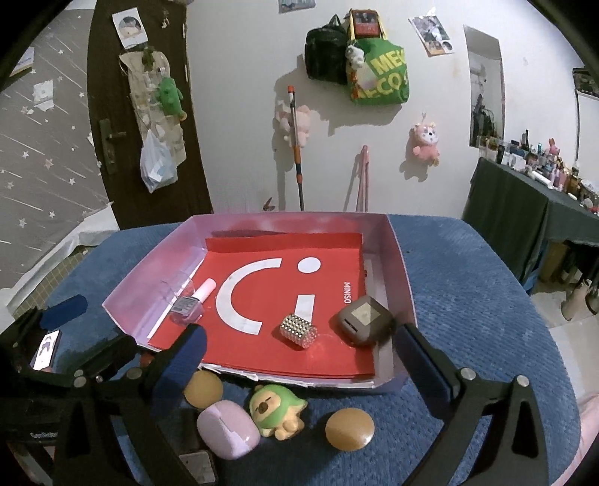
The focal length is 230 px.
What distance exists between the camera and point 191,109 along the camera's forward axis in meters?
1.132

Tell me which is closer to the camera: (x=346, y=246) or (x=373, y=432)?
(x=373, y=432)

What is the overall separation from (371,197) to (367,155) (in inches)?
11.14

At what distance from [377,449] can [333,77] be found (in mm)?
1322

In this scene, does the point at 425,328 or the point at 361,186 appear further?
the point at 361,186

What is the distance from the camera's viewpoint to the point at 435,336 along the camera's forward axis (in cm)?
20.7

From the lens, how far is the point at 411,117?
1.009m

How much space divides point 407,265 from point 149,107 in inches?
49.57

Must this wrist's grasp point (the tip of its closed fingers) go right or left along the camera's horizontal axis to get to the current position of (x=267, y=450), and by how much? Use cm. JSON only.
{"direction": "left", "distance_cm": 2.8}

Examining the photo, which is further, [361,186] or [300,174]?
[361,186]

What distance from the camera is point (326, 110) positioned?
1.085 meters

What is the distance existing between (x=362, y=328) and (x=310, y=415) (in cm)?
9.6

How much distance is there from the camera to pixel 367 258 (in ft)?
1.059

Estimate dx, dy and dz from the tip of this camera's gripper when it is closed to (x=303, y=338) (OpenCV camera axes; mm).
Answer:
(2, 38, 78)

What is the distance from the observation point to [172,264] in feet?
1.038

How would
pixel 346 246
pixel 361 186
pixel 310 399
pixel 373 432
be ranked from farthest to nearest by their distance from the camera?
pixel 361 186, pixel 346 246, pixel 310 399, pixel 373 432

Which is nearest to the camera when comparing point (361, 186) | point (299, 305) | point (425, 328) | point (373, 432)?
point (373, 432)

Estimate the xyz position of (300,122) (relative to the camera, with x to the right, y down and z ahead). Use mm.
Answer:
(3, -736, 1077)

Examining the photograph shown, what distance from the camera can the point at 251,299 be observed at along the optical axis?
0.932ft

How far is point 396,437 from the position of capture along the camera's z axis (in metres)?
0.133

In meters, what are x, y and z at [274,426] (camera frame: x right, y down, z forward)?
(-0.019, 0.123, 0.136)

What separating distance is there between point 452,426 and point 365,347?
0.176m

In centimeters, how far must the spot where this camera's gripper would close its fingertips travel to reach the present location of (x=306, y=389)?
9.6

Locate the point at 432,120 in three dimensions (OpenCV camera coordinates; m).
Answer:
(0.764, -0.809, 0.985)

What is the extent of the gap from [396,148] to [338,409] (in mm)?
1359

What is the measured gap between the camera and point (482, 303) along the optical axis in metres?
0.230

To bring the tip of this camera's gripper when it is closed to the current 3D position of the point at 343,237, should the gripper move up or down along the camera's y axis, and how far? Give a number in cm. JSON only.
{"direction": "up", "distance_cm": 6.9}
